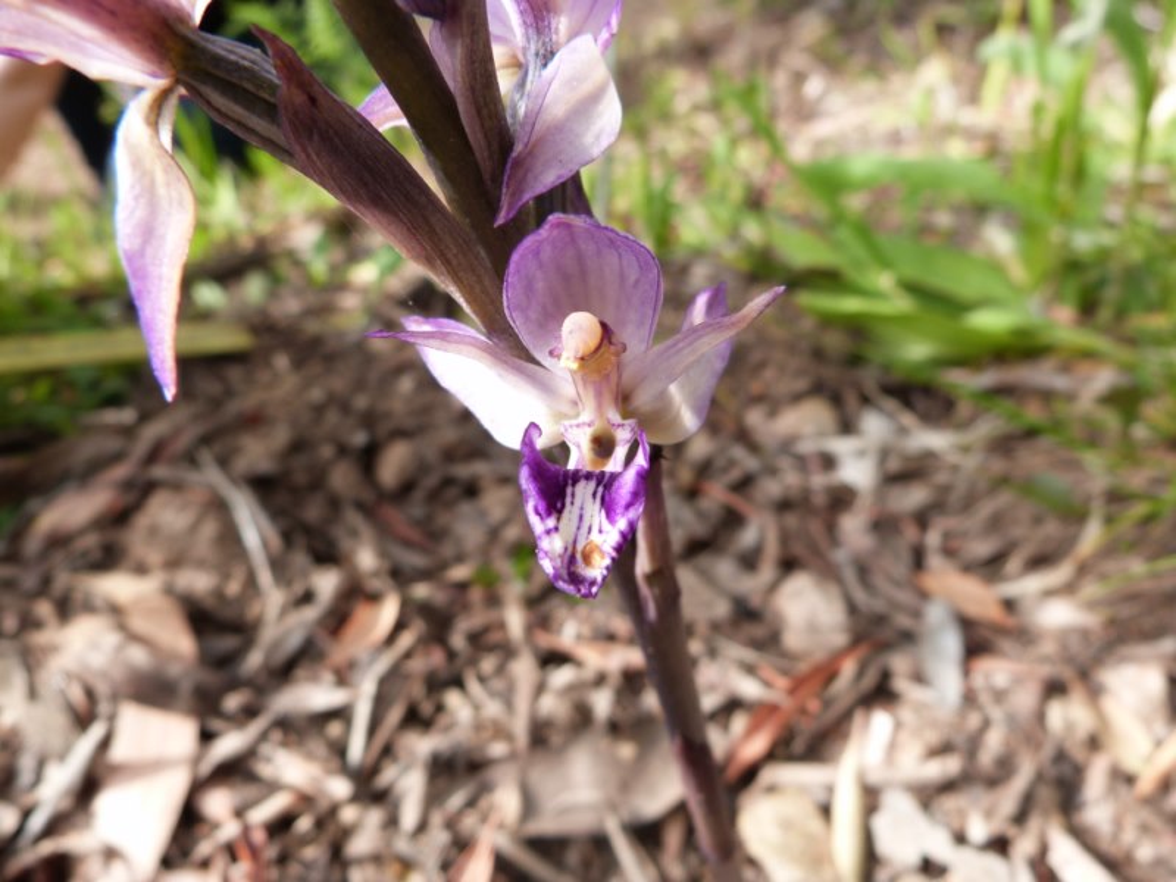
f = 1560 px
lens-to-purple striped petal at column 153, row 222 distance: 13.8cm
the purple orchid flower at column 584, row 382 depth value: 14.4cm
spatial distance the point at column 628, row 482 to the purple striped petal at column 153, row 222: 4.8cm
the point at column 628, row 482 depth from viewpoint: 13.8cm
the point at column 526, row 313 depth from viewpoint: 14.2cm
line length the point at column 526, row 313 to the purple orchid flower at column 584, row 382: 0.8cm
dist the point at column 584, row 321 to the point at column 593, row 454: 1.2cm
